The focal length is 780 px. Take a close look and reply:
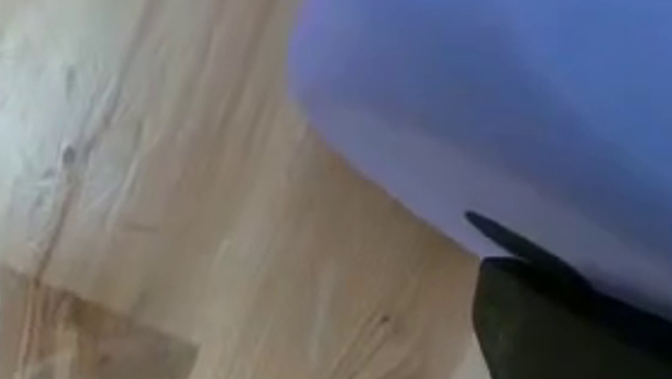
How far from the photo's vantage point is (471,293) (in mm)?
152

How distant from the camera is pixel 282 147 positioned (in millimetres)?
146

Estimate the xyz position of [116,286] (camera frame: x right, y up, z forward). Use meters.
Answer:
(-0.041, -0.018, 0.141)

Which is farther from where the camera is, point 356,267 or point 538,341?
point 356,267

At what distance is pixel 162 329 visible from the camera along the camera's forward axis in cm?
14.3

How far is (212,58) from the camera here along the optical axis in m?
0.144

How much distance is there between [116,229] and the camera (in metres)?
0.141

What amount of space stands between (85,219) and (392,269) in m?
0.058

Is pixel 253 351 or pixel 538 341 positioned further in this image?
pixel 253 351

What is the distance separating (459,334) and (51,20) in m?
0.096

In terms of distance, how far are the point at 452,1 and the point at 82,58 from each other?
9.0 cm

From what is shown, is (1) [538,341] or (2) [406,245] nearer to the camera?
(1) [538,341]

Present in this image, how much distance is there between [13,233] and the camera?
0.453 ft

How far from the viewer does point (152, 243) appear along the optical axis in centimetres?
14.2

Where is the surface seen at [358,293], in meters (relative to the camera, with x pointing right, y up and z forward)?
(0.003, -0.019, 0.148)

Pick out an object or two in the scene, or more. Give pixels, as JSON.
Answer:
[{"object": "die", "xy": [654, 8]}]

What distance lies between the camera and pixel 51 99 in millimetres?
139
